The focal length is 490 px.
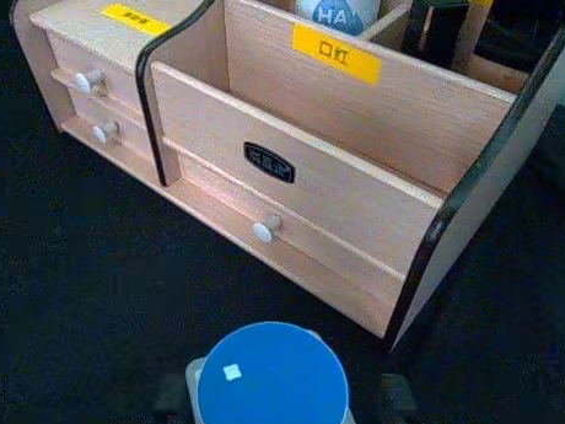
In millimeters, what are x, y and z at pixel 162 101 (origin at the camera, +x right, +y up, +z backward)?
(-64, 59, -257)

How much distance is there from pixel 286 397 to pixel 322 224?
0.091m

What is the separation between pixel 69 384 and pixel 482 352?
0.200 meters

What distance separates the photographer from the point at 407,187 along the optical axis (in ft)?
0.608

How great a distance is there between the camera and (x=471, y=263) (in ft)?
0.891

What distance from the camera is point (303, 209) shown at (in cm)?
23.3

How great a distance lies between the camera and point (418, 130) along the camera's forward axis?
235mm

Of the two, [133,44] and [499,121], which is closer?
[499,121]

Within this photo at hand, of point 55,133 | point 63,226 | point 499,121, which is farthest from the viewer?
point 55,133

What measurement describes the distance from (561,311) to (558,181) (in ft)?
0.324

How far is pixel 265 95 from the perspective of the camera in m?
0.289

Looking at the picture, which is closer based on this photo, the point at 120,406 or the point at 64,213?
the point at 120,406

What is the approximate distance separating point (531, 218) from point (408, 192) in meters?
0.151

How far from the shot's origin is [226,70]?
29.5cm

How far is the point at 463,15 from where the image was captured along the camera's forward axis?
221 mm

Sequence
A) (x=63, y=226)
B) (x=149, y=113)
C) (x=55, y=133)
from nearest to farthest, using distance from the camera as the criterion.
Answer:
(x=149, y=113) → (x=63, y=226) → (x=55, y=133)

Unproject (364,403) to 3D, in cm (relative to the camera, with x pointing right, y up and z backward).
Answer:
(3.7, -8.8, -21.9)

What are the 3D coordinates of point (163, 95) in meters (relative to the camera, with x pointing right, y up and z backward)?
(-0.062, 0.061, -0.252)

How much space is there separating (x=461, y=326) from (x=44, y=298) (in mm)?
220

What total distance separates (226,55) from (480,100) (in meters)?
0.149

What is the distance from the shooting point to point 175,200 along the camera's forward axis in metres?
0.299

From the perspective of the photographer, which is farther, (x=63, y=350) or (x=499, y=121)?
(x=63, y=350)

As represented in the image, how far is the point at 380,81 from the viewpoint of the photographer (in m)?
0.233
